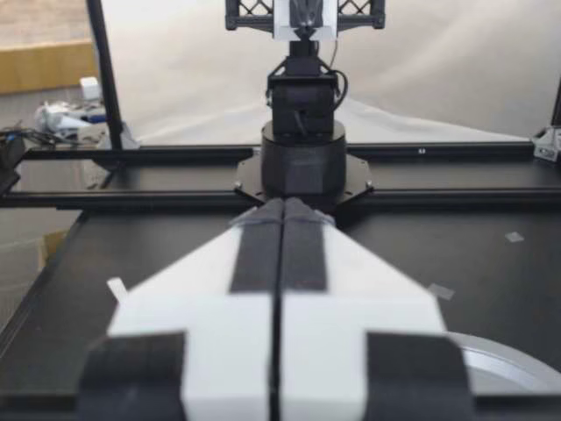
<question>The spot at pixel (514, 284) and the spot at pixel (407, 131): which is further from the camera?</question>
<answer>spot at pixel (407, 131)</answer>
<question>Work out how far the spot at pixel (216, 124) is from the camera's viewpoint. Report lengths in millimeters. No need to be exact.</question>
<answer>1076</answer>
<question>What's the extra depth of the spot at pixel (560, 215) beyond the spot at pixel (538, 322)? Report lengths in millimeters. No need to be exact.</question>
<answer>190</answer>
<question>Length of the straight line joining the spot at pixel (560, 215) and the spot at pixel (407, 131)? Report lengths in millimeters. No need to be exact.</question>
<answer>364</answer>
